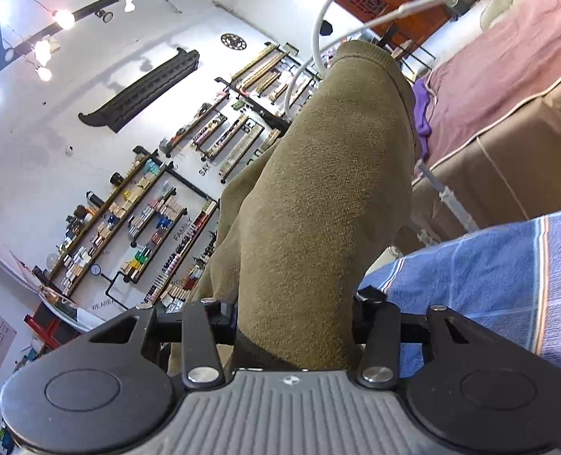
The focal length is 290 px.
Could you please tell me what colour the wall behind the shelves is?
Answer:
The wall behind the shelves is white.
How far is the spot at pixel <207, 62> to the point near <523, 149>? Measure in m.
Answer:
4.13
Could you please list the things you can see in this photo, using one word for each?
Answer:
Gripper, cloth, shelves, bottles, wall, lights
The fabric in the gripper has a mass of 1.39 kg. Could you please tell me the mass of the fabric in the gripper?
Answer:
It is 1.39 kg.
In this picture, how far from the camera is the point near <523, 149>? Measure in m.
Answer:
0.49
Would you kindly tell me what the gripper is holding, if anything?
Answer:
The gripper is holding a bunched-up piece of olive-brown fabric.
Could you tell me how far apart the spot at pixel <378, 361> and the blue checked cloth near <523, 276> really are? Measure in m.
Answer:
0.36
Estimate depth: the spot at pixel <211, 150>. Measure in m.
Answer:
3.19
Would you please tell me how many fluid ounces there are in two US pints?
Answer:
There are 32 US fluid ounces in two US pints.
